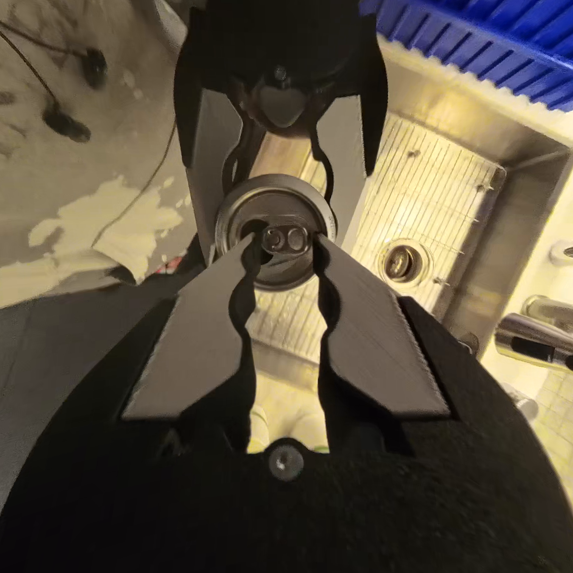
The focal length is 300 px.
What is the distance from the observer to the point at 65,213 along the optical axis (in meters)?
0.218

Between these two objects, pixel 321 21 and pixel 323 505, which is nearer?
pixel 323 505

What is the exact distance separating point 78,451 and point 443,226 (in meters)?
0.748

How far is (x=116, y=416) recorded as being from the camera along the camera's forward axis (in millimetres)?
65

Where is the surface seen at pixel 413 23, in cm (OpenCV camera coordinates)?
(18.0, -37.5, 40.4)

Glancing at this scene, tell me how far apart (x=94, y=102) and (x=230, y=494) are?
0.237 meters

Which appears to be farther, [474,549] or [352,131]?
[352,131]

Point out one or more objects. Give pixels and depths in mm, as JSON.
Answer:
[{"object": "steel sink", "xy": [516, 155], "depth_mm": 595}, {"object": "blue ribbed bin", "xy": [516, 2], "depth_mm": 326}]

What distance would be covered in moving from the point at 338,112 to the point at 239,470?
156mm

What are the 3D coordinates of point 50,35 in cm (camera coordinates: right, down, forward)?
(-12.7, -13.7, 15.6)

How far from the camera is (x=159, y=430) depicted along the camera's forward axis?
63mm

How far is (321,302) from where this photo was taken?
0.111 m

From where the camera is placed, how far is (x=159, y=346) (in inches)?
3.13

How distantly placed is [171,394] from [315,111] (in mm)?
169

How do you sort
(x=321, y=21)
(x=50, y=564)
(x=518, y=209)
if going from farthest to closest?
(x=518, y=209), (x=321, y=21), (x=50, y=564)

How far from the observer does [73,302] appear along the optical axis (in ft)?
4.447

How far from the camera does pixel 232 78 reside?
0.147 m

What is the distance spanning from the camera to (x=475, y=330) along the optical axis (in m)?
0.582
